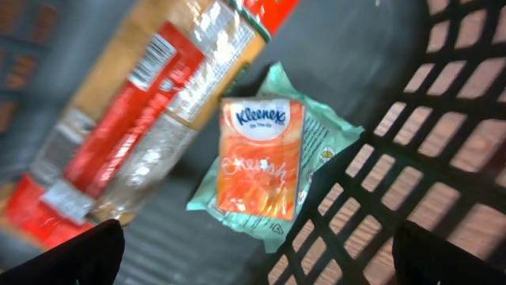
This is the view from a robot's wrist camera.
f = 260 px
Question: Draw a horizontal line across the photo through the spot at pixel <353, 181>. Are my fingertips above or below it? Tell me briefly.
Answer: In the photo, the fingertips are below the spot at pixel <353, 181>.

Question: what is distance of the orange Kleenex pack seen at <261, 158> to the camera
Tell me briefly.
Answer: Its depth is about 16.0 centimetres.

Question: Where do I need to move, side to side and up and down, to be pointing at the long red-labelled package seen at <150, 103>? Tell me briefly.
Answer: Shift it 6.3 centimetres to the left and 2.5 centimetres up.

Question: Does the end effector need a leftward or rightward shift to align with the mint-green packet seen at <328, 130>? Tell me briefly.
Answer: The answer is right.

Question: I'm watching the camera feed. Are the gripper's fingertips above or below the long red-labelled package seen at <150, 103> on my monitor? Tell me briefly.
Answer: The gripper's fingertips appear below the long red-labelled package seen at <150, 103> in the picture.

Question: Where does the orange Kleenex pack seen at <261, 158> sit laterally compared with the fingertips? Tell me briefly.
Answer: 0.5 centimetres to the right, approximately.

